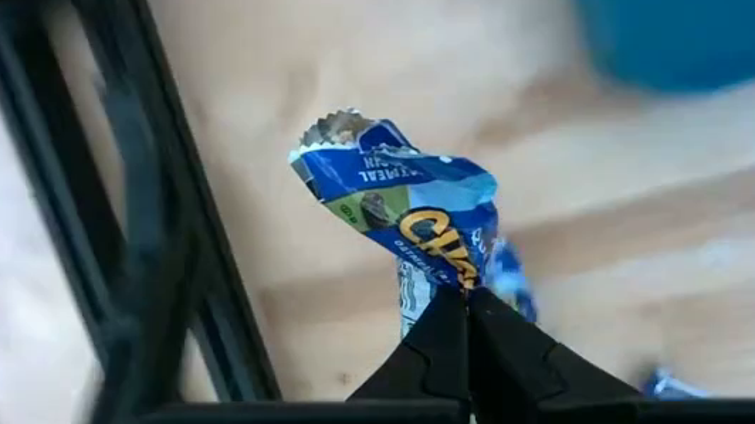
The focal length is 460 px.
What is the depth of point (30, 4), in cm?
19.6
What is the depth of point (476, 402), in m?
0.087
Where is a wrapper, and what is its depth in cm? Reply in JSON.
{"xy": [413, 197], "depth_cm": 9.7}
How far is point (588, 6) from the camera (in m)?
0.197
